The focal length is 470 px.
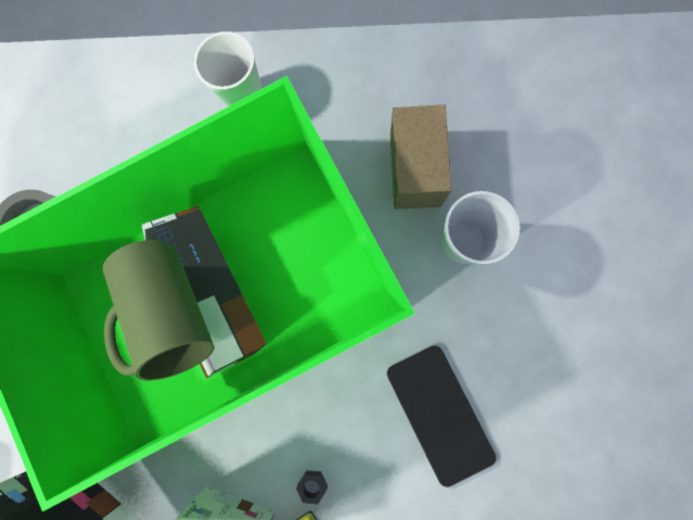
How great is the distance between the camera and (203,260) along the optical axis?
512mm

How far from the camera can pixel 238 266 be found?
1.990ft

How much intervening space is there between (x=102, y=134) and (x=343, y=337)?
1.411 ft

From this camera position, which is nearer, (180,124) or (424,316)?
(424,316)

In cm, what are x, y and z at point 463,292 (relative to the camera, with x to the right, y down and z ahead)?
(14.8, 4.1, 59.0)

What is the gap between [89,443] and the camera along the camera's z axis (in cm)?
51.0

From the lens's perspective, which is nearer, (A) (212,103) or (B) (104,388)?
(B) (104,388)

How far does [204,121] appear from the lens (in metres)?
0.454

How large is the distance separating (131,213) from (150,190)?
51mm

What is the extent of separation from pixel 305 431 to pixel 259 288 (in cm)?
18.8

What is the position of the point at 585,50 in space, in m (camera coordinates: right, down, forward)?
(0.316, -0.277, 0.618)

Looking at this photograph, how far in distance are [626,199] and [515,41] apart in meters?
0.253

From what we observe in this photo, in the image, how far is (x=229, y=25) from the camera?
1667 millimetres

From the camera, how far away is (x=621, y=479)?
21.86 inches

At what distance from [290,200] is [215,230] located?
0.106 metres

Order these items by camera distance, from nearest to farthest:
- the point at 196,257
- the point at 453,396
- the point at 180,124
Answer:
the point at 196,257, the point at 453,396, the point at 180,124

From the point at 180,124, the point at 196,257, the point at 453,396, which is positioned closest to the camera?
the point at 196,257

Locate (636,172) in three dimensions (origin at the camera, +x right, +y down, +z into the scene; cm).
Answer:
(37.0, -11.2, 59.6)

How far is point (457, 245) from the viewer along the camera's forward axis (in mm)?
593

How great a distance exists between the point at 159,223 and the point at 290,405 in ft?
0.887

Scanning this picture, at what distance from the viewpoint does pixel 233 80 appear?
622 millimetres

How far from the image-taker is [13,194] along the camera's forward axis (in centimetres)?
61.2
